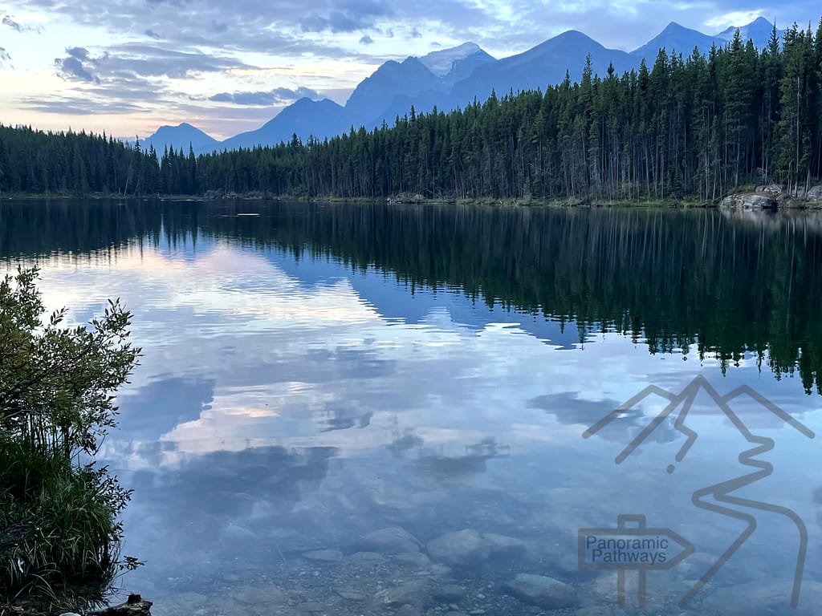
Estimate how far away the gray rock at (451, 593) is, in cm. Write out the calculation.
Endpoints: (433, 593), (465, 593)
Actual size: about 37.3 cm
Size in the image = 465 - 433 = 32 px
Focal length: about 740 px
Depth = focal length * actual size / size in the image = 740 * 37.3 / 32 = 862.6 cm
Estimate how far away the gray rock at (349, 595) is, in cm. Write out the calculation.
Endpoints: (336, 592), (366, 596)
Actual size: about 35.1 cm
Size in the image = sqrt((366 - 336)^2 + (596 - 592)^2) = 30 px
Depth = focal length * actual size / size in the image = 740 * 35.1 / 30 = 865.8 cm
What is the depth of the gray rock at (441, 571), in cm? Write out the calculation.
Endpoints: (430, 570), (453, 570)
Actual size: about 29.1 cm
Size in the image = 453 - 430 = 23 px
Depth = focal length * actual size / size in the image = 740 * 29.1 / 23 = 936.3 cm
